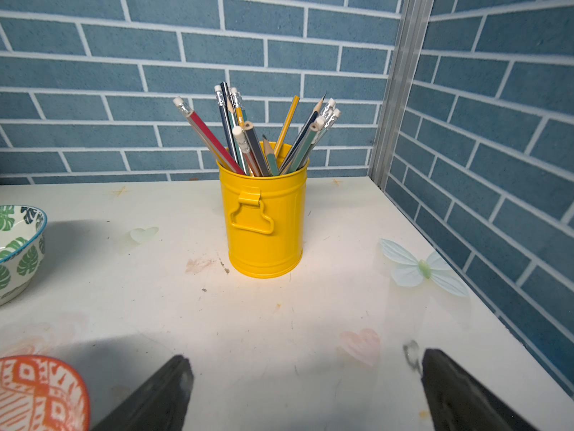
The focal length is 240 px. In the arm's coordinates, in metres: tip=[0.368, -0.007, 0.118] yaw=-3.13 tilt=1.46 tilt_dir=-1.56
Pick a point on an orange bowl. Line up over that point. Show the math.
Orange bowl: at (23, 392)
Where the gripper would land: below the picture
Gap right in the picture ≈ -0.154 m
Gap up in the picture ≈ 0.012 m
Picture right, in the arm's axes = (cos(yaw), sin(yaw)) = (cos(-3.13), sin(-3.13)) = (-1.000, -0.012)
Picture up, in the arm's axes = (-sin(yaw), cos(yaw)) = (0.012, -1.000)
Move = gap right × picture right + gap up × picture up = -0.154 × (-1.000, -0.012) + 0.012 × (0.012, -1.000) = (0.154, -0.010) m
Target = tip + move = (0.368, -0.007) + (0.154, -0.010) = (0.522, -0.017) m
Distance to move = √(0.154² + (-0.010)²) = 0.154 m
Lined up before moving (within 0.02 m)? 0.154 ≥ 0.02, so no
